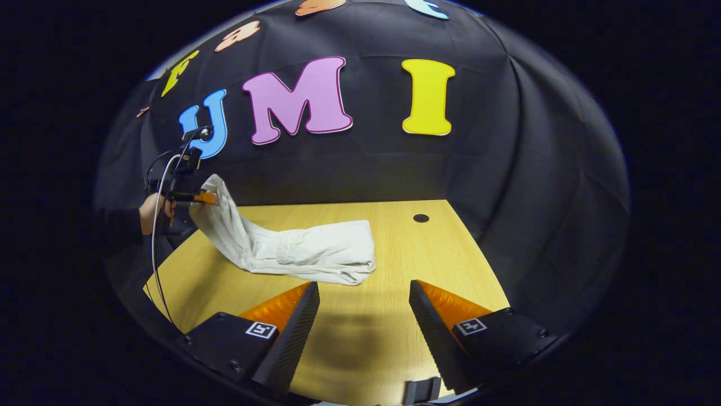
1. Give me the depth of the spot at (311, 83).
That's 39.6 cm.
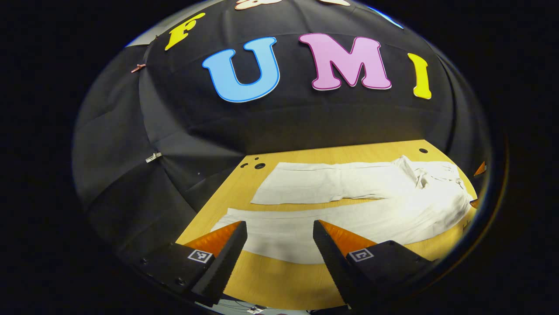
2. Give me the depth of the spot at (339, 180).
That's 40.0 cm.
